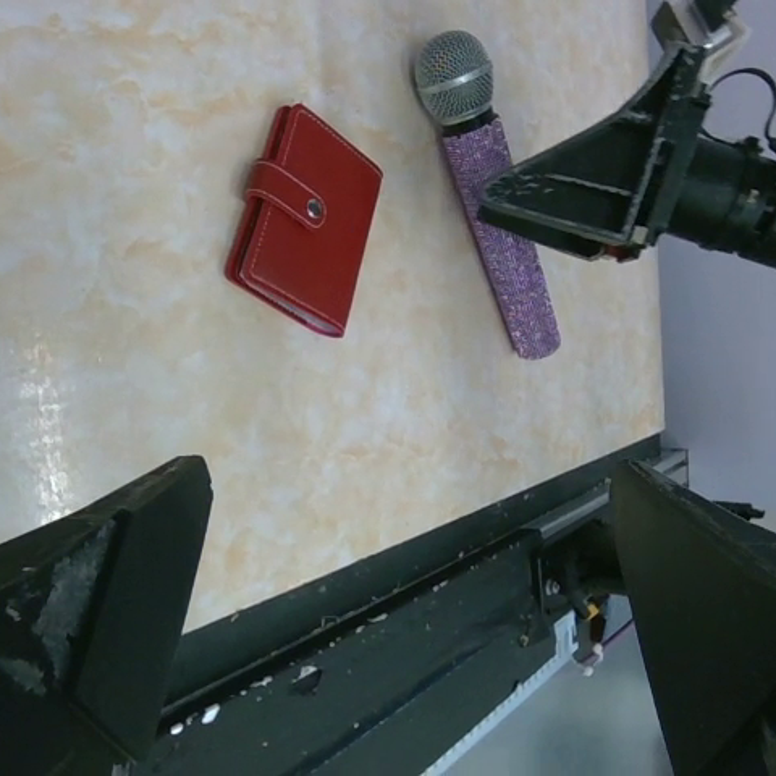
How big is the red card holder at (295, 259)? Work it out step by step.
Real size ≈ 10.6 cm
Edge pixels: (282, 311), (329, 127)
Size in the image = √((329 - 282)² + (311 - 127)²) = 190 px
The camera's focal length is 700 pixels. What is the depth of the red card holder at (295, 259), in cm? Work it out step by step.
Distance = focal length × real size / size in the image = 700 × 10.6 / 190 = 39.1 cm
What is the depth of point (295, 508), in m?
0.380
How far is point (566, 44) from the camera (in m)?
0.644
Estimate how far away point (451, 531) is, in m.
0.512
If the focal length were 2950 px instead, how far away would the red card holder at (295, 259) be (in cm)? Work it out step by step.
Distance = focal length × real size / size in the image = 2950 × 10.6 / 190 = 164.6 cm
